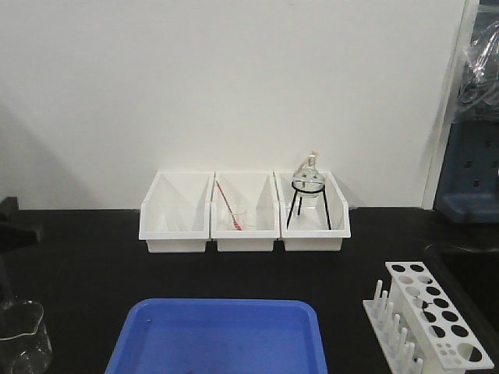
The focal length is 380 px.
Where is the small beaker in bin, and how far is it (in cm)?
(230, 224), 98.3 cm
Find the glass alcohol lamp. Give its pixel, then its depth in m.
(308, 181), 0.936 m
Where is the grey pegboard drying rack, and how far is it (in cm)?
(468, 191), 103.8 cm
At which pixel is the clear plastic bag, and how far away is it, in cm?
(477, 102), 87.4 cm
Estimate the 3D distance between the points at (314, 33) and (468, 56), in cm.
35.3
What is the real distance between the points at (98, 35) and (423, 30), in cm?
76.3
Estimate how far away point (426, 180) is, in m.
1.057
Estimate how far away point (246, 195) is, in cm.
105.3
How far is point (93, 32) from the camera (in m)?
0.894
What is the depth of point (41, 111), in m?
0.963
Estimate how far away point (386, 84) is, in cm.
95.5
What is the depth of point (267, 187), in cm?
104.1
